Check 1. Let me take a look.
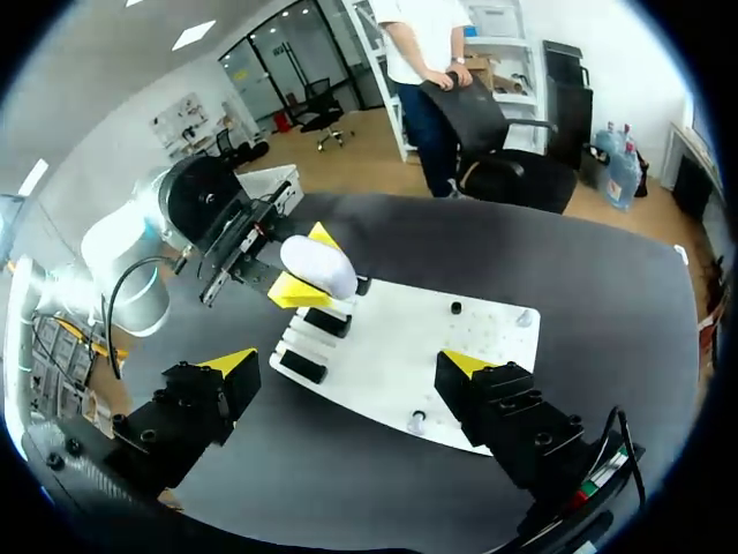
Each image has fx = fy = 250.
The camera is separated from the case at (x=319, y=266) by 6 in.
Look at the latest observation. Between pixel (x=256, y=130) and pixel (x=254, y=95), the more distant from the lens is pixel (x=256, y=130).
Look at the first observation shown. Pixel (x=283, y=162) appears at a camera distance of 116 in.
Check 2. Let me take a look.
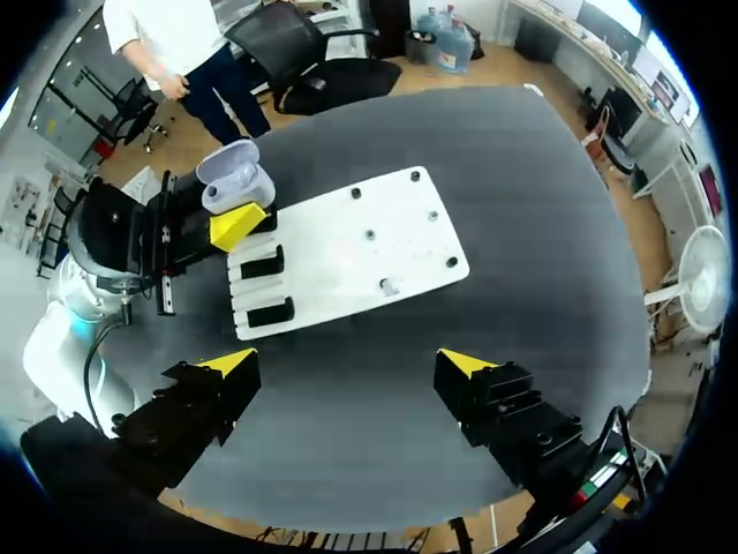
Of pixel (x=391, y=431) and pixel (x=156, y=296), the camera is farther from pixel (x=391, y=431).
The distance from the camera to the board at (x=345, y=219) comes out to 12 in.
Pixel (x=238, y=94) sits 35 in from the camera.
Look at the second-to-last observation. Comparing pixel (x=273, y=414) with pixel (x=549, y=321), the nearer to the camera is pixel (x=549, y=321).
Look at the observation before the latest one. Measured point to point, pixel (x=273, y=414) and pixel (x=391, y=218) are 13 in apart.
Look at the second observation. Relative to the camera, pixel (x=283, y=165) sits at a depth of 14 in.
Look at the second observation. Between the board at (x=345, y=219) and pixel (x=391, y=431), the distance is 10 in.
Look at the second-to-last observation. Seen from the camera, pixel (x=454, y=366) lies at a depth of 4 in.
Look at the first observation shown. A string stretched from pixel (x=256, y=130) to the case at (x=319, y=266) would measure 207 in.
